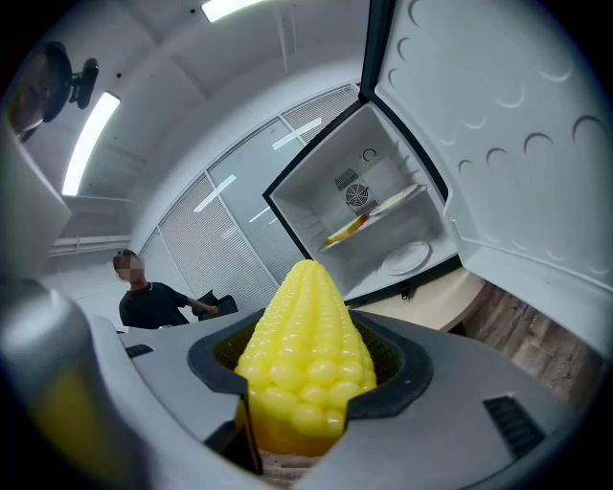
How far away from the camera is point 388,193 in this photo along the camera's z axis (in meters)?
0.448

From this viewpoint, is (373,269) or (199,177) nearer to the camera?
(373,269)

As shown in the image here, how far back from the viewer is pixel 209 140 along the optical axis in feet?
4.549

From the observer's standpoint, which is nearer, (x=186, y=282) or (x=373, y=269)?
(x=373, y=269)

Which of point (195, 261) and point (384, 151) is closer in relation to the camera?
point (384, 151)

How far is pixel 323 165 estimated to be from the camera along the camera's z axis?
1.388ft

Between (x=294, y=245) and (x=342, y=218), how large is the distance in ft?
3.118

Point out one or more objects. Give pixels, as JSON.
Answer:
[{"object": "corn", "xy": [306, 353]}]

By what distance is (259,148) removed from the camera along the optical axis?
1389 millimetres

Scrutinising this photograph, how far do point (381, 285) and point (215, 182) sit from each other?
1838 mm

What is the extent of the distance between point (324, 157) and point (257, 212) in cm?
121.2

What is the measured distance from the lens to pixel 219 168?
1422mm

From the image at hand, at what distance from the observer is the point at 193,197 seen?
146.1 cm

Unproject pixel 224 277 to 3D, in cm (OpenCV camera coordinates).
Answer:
(-95.4, 40.7, 151.4)

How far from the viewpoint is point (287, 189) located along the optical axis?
0.437 meters

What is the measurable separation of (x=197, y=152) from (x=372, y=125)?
6.846ft

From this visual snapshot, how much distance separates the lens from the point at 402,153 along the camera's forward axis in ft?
0.909

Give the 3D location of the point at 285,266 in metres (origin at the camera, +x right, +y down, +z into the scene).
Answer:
(-0.223, 0.257, 1.479)
